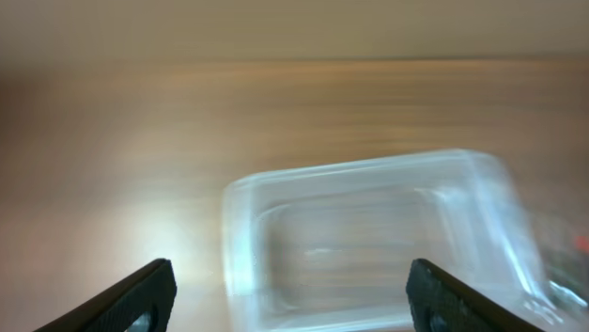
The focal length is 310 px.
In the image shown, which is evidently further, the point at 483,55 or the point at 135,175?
the point at 483,55

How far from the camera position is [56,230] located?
474mm

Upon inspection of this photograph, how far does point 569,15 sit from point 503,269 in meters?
0.415

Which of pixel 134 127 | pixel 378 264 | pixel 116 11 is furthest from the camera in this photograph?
pixel 134 127

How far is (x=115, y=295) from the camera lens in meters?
0.068

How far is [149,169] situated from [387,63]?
45.7 centimetres

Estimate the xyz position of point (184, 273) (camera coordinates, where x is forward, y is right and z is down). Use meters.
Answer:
(0.439, -0.159, 0.154)

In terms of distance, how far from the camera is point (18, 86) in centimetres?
59.1

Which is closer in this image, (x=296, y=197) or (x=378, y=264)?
(x=378, y=264)

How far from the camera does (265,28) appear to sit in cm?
49.5

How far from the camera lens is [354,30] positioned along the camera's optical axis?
50.1 cm

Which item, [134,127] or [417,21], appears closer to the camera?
[417,21]

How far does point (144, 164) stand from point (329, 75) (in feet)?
1.171

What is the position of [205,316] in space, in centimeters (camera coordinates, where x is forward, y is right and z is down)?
(41.6, -12.2, 20.6)

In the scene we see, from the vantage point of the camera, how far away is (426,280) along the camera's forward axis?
0.083m

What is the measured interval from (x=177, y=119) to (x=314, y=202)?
0.929ft

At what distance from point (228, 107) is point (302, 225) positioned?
0.808ft

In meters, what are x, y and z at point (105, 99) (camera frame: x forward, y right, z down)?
(0.566, -0.352, -0.125)

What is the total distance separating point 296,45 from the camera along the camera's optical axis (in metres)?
0.530

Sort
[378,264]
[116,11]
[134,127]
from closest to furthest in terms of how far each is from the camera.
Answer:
[378,264] < [116,11] < [134,127]

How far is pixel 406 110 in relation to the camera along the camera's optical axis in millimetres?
519

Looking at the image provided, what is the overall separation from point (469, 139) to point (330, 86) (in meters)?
0.248

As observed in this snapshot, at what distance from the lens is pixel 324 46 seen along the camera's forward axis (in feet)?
1.751
